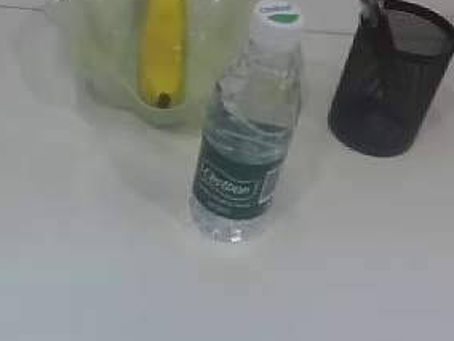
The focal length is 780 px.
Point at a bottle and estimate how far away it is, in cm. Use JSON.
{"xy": [253, 109], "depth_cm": 49.6}
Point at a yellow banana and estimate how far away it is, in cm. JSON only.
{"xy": [162, 48], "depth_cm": 63.6}
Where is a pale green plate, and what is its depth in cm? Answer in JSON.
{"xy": [98, 10], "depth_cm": 68.9}
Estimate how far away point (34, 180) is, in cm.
58.4
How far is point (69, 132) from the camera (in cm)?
62.8
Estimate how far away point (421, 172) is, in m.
0.67
